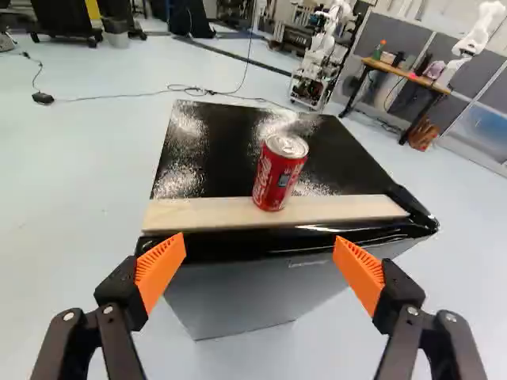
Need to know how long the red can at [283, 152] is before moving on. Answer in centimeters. ~11.0 centimeters.
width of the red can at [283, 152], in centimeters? ~5.5 centimeters.
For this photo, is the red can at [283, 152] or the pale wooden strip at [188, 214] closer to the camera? The red can.
